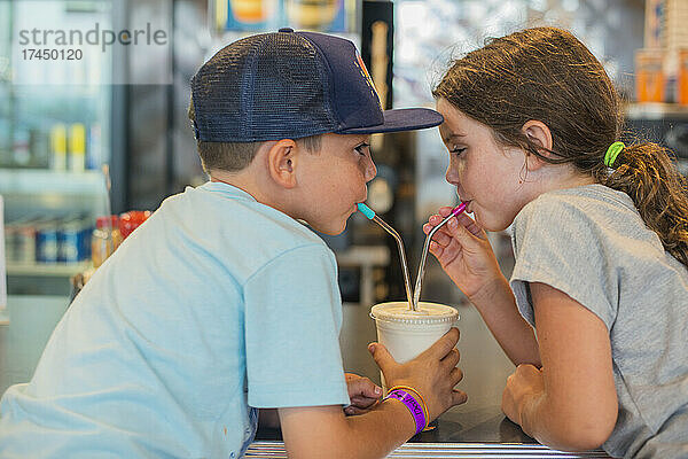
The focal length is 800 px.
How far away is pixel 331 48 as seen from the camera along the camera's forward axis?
37.5 inches

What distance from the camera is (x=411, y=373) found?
98 centimetres

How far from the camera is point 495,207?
1.12m

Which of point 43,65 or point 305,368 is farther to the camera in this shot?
point 43,65

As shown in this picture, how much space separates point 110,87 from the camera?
9.56 feet

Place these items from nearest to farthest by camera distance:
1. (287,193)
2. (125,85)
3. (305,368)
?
(305,368), (287,193), (125,85)

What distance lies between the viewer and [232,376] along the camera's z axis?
869 millimetres

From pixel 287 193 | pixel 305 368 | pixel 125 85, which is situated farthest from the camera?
pixel 125 85

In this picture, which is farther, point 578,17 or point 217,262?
point 578,17

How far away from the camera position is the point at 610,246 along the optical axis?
919 millimetres

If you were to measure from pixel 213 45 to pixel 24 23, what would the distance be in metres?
0.71

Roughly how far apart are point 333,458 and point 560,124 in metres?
0.53

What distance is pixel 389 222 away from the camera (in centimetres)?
298

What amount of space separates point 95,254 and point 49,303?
0.86 feet

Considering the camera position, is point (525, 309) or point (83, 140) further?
point (83, 140)

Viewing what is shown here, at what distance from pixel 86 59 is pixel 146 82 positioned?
0.23 meters

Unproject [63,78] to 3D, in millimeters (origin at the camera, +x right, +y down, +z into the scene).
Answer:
(-1037, -557, 2945)

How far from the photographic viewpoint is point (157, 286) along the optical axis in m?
0.86

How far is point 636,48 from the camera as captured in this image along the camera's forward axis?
321cm

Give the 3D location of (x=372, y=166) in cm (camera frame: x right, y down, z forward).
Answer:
(4, -8, 105)

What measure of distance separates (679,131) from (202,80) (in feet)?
7.97

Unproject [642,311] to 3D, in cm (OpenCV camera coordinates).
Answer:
(34, 9, 91)

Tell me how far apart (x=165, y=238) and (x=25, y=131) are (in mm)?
2338
